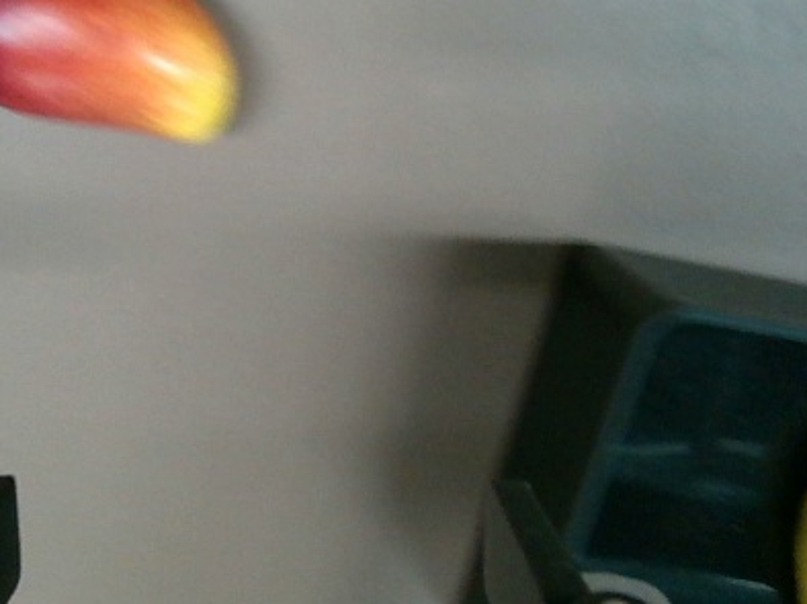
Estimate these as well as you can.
What's the left-right and up-down distance between where the gripper is pointing and the elongated fruit at (78, 37)? (in m) Number only. Use signs: + is right and down.
Answer: -0.068, -0.116
In a straight line, how far is the black box at (705, 439) from the fingertips? (in m) Number only.
Answer: 0.307
Work out how far the elongated fruit at (78, 37) is from the camera's viewpoint. (in m) Number only.
Answer: 0.277
